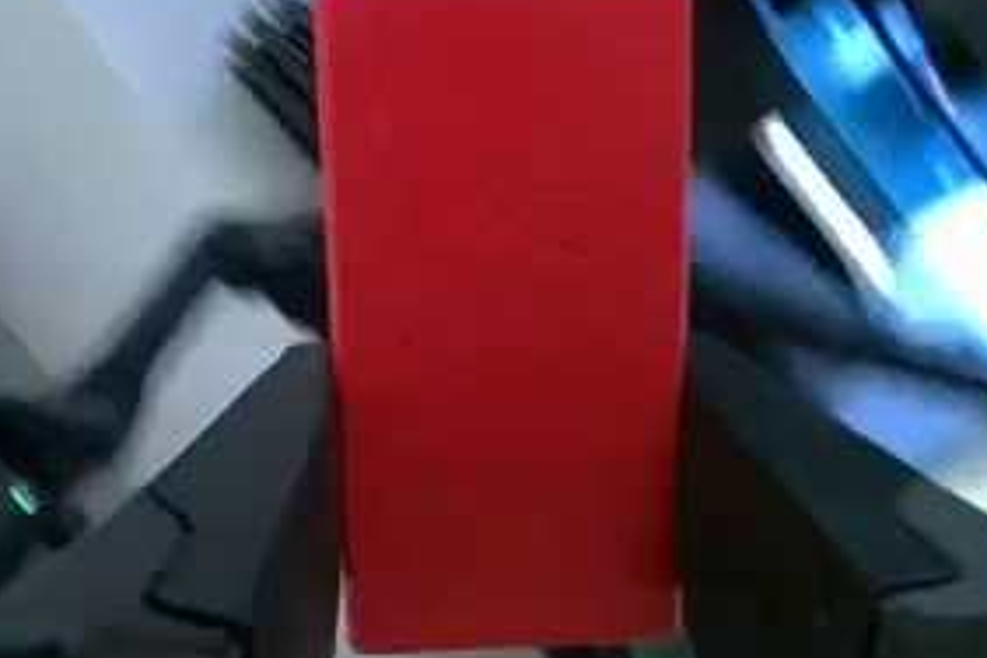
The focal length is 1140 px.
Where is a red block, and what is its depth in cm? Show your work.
Location: (498, 64)
Endpoints: (334, 304), (684, 304)
Size in the image = 684 - 334 = 350 px
Physical size ≈ 2.9 cm
Depth = focal length × physical size / size in the image = 1140 × 2.9 / 350 = 9.4 cm
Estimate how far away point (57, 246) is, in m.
3.560
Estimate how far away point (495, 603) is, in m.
0.098
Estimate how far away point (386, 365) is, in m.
0.094
